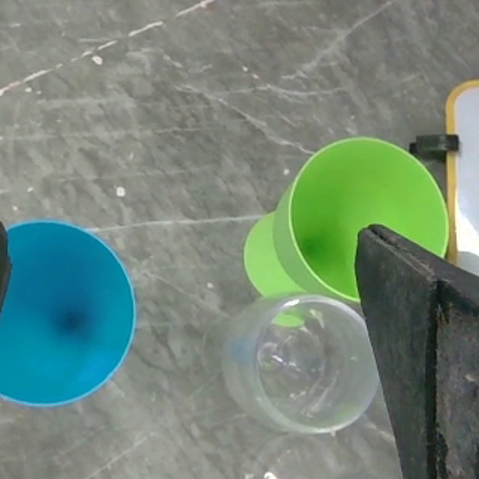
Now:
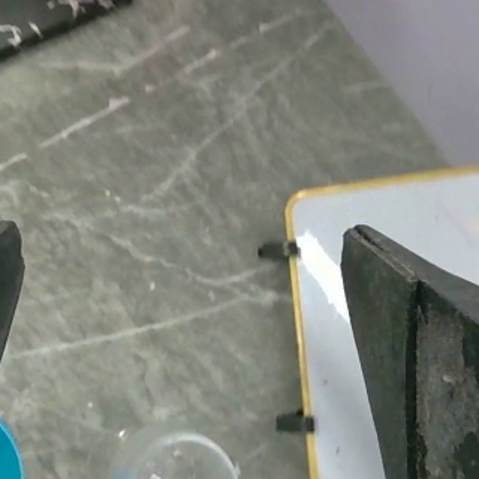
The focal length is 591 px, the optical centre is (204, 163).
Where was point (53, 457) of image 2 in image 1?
[167, 331]
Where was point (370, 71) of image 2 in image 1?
out of view
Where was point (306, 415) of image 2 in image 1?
hidden
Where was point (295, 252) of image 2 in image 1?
[455, 147]
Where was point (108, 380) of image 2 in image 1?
[231, 263]
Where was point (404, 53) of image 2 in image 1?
out of view
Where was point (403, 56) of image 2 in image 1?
out of view
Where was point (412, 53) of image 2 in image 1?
out of view
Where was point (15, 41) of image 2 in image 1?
out of view
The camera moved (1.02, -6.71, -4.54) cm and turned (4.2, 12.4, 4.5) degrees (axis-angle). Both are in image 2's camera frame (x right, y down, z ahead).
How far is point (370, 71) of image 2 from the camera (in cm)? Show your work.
In image 1: out of view, so can't triangulate
Depth by eye ≈ 66.8 cm
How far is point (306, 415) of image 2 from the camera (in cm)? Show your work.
In image 1: hidden, so can't triangulate
Depth by eye ≈ 48.5 cm
